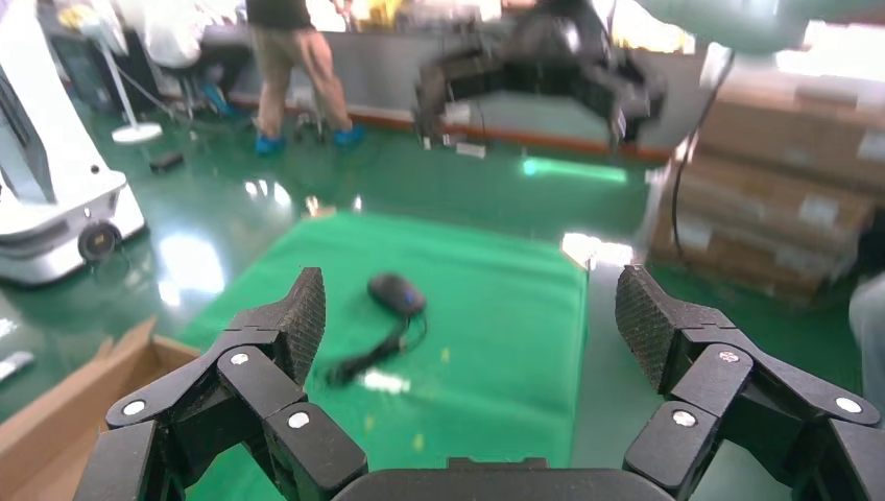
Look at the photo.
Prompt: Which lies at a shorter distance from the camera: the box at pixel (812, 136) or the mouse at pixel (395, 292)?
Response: The mouse

